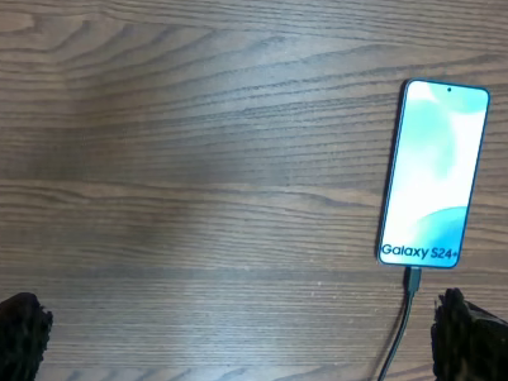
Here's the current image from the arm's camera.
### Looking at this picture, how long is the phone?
Best guess, 15.4 centimetres.

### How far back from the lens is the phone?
Somewhere near 33.7 centimetres.

